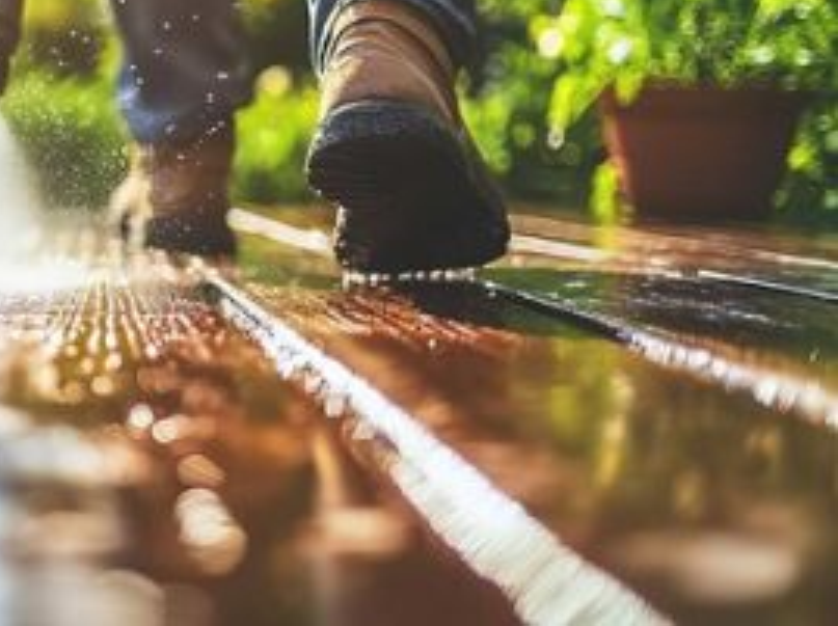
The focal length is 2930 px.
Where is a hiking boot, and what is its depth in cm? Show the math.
Pixel: (400, 151)
Edge pixels: (362, 4), (431, 269)
Span in the image = √((431 − 362)² + (269 − 4)²) = 274 px
Actual span ≈ 18.3 cm
Distance from the camera = focal length × actual span / span in the image = 2930 × 18.3 / 274 = 195.7 cm
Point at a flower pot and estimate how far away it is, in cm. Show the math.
Pixel: (702, 147)
Edge pixels: (612, 151), (789, 144)
Span in the image = √((789 − 612)² + (151 − 144)²) = 177 px
Actual span ≈ 19.0 cm
Distance from the camera = focal length × actual span / span in the image = 2930 × 19.0 / 177 = 314.5 cm
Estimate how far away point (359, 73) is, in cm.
197.8
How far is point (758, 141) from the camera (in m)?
3.119
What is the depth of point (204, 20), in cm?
239.6
